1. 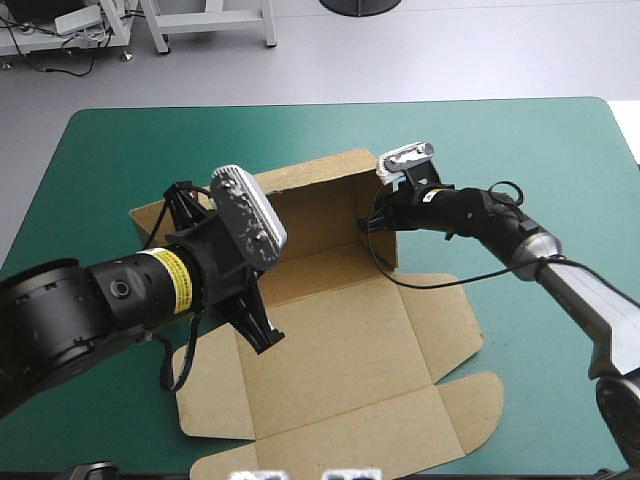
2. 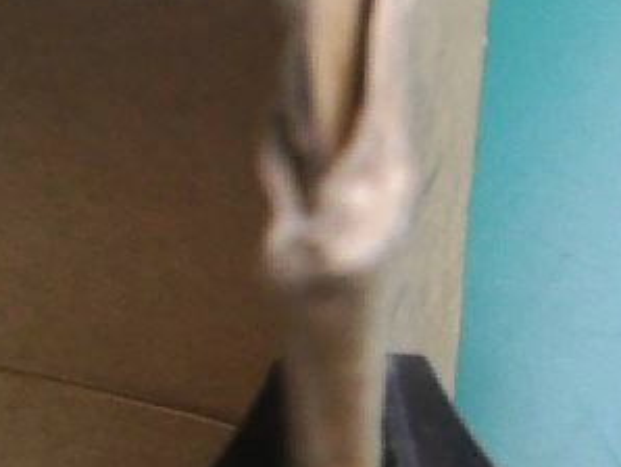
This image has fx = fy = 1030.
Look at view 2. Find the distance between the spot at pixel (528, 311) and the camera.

25.7 centimetres

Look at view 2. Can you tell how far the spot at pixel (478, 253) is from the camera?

26.5 centimetres

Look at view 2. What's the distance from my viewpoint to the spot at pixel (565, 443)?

24.3 centimetres

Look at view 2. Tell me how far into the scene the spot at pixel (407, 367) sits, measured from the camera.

11.5 centimetres

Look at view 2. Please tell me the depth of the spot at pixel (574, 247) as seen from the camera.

26.1 centimetres

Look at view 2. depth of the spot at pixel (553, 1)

29.1 centimetres

